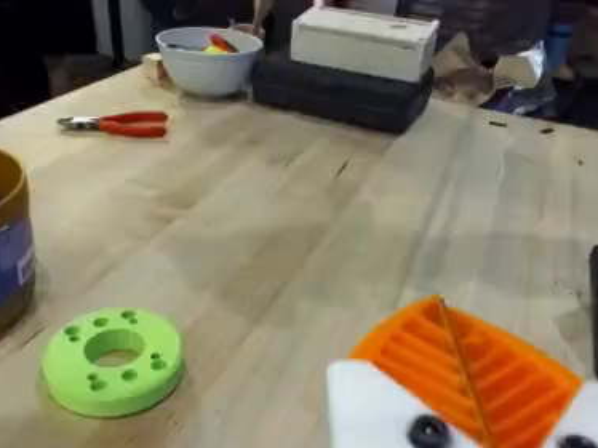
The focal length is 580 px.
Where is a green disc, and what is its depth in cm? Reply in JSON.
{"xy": [99, 391], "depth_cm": 35.7}
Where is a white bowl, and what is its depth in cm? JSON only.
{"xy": [210, 74], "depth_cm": 80.3}
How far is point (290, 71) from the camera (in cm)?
80.1
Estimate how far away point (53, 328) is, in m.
0.42
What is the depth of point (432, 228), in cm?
59.0
